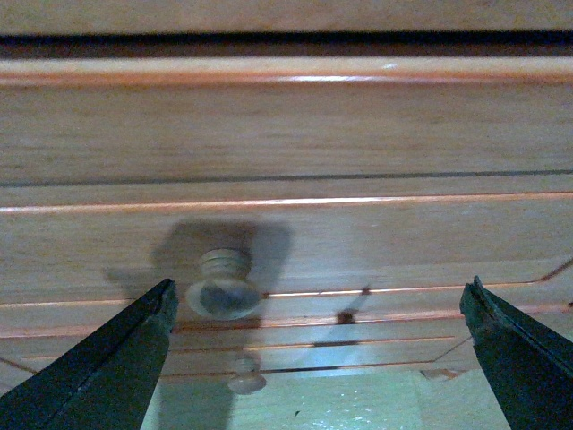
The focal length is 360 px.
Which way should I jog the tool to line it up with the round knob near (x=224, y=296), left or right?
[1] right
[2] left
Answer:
[2] left
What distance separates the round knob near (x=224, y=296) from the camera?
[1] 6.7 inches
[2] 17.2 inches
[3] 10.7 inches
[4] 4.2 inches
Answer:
[4] 4.2 inches
